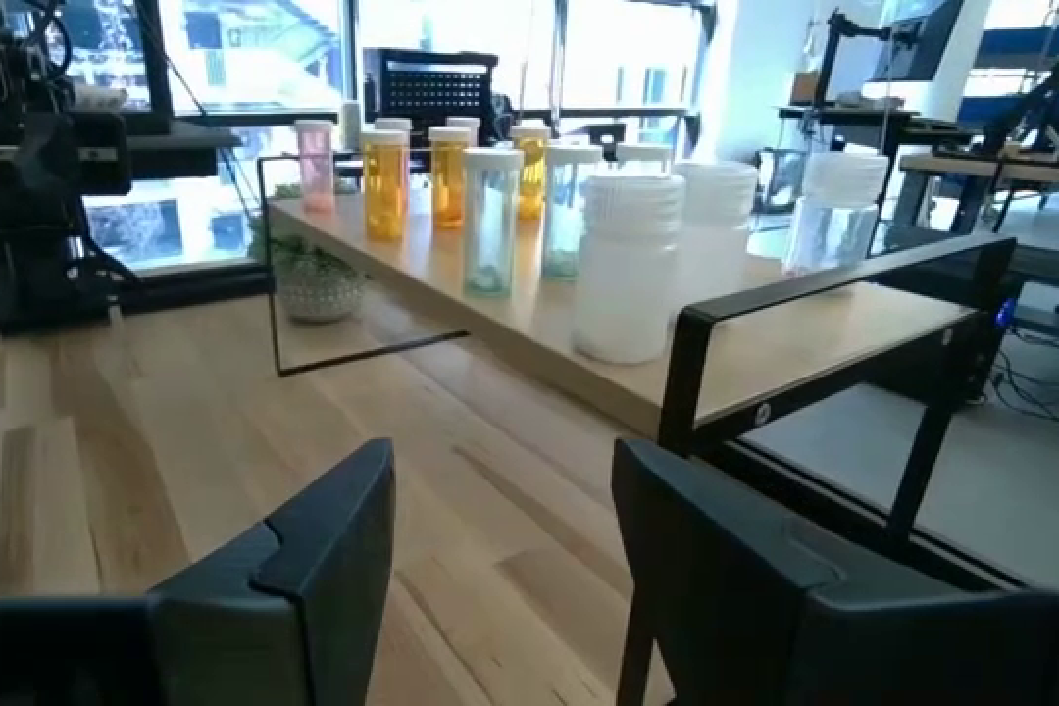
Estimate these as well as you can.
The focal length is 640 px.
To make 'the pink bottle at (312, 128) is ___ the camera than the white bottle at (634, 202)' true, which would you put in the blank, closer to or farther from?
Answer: farther from
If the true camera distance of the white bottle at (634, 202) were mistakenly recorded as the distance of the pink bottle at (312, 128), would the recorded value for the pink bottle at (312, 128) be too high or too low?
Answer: too low
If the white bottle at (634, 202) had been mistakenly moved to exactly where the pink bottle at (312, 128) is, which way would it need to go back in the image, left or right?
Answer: right
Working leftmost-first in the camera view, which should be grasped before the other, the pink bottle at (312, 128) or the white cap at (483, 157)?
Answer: the pink bottle
